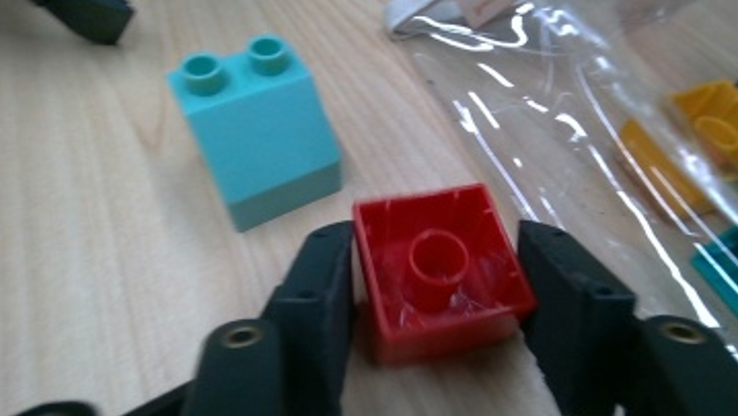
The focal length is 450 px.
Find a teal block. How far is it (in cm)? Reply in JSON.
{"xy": [255, 134], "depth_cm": 10.8}
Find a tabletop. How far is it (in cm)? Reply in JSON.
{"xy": [95, 287], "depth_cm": 10.7}
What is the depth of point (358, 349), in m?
0.095
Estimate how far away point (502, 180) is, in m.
0.135
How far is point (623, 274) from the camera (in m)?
0.120
